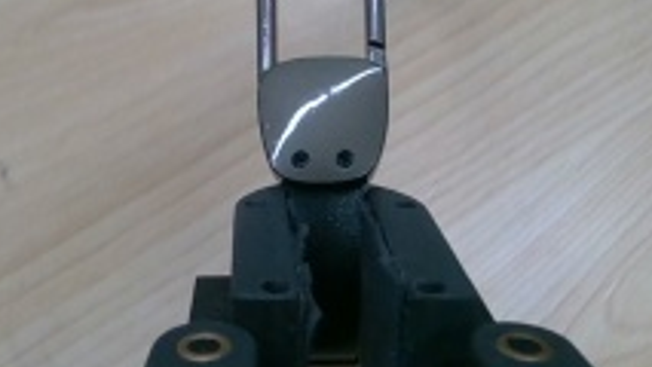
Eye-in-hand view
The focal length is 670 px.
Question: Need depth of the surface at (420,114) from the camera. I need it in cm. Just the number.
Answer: 25.8

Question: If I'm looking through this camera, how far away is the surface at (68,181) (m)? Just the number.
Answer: 0.244

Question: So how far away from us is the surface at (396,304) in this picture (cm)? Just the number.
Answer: 8.2

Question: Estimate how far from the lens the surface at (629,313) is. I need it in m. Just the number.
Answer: 0.216

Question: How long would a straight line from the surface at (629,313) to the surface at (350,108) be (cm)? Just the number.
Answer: 14.2

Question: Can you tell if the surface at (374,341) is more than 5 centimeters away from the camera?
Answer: yes

